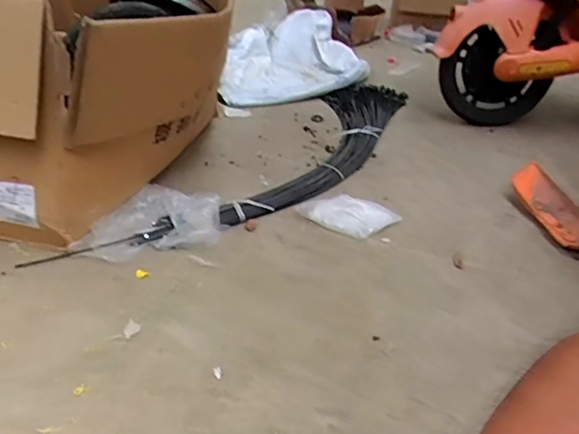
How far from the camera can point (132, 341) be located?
897mm

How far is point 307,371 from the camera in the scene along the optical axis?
863mm

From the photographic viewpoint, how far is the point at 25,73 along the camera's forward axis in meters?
0.871

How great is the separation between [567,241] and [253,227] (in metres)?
0.754

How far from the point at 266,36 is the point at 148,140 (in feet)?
4.284

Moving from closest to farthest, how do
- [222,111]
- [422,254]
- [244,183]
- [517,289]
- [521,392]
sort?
[521,392] < [517,289] < [422,254] < [244,183] < [222,111]

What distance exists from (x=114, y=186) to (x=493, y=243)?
2.927 ft

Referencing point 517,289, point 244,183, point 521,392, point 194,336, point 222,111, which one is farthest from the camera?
point 222,111

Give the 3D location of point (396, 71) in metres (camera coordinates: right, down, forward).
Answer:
(0.506, -0.690, 2.414)

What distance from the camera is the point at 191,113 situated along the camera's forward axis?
1236 millimetres

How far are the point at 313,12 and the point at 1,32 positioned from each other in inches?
69.86

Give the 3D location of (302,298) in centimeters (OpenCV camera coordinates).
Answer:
(2.7, 16.4, 102.4)

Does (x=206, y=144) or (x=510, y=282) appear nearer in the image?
(x=510, y=282)

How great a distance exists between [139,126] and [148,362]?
19.63 inches

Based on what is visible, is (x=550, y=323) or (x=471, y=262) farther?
(x=471, y=262)

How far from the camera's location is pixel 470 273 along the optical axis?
43.66 inches

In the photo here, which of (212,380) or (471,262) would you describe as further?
(471,262)

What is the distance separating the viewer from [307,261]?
1133 mm

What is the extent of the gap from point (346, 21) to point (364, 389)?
2.248 meters

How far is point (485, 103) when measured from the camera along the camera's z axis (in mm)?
1845

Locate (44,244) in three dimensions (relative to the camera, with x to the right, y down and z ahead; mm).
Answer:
(-518, 57, 1075)

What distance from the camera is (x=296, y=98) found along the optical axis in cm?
192.0

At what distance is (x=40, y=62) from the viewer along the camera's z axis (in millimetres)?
888
